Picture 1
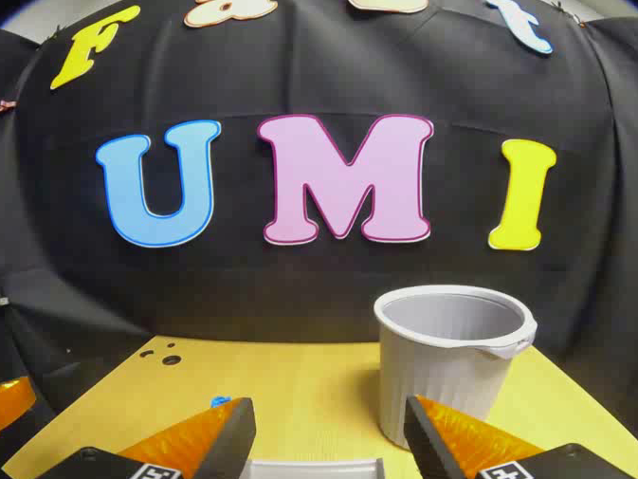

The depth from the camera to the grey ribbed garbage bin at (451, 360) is 29.5cm.
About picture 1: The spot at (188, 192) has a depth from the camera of 61.6cm.
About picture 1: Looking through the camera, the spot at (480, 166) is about 59.9cm away.
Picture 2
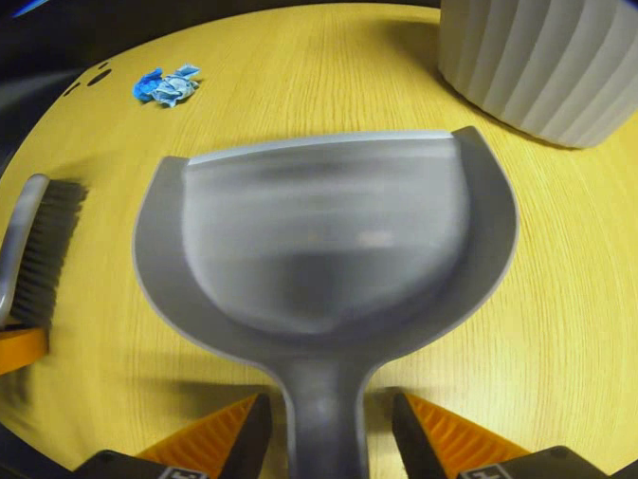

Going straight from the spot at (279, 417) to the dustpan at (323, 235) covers 11.4cm.
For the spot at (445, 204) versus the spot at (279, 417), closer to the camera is the spot at (279, 417).
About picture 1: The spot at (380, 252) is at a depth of 66.1cm.
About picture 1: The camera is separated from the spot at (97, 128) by 56.2cm.
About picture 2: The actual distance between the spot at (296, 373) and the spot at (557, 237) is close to 17.7cm.
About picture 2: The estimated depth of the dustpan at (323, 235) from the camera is 16.3cm.
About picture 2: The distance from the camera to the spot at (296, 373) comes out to 10.3cm.
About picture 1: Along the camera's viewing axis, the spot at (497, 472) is 5.3cm out.
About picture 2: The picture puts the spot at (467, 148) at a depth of 16.4cm.
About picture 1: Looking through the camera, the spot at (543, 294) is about 67.1cm away.
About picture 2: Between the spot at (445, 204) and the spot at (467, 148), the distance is 4.7cm.
